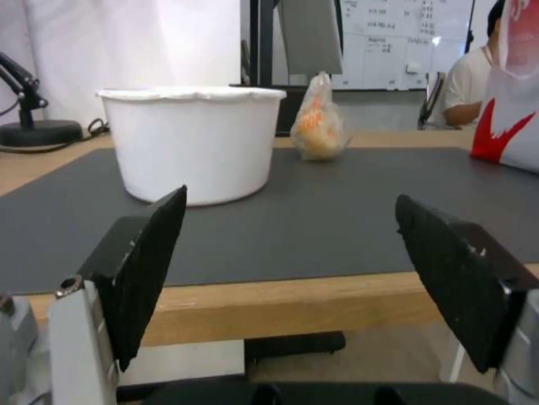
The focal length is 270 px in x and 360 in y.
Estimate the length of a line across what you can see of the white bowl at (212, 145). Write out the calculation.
Physical span ≈ 17.3 cm
Opposite edges: (115, 146), (272, 145)
Span in the image = √((272 - 115)² + (146 - 145)²) = 157 px
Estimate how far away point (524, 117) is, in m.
0.42
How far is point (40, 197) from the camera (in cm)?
29.9
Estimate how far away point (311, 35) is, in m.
1.77
